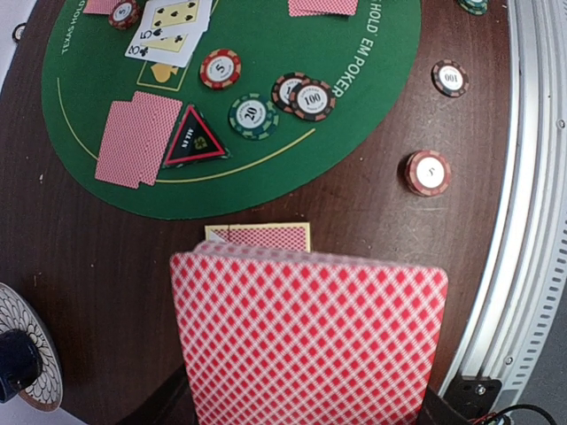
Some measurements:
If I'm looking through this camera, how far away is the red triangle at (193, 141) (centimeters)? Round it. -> 25 centimeters
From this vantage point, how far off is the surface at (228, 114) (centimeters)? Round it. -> 26 centimeters
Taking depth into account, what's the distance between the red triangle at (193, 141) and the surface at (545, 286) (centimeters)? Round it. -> 40 centimeters
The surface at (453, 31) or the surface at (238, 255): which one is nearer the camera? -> the surface at (238, 255)
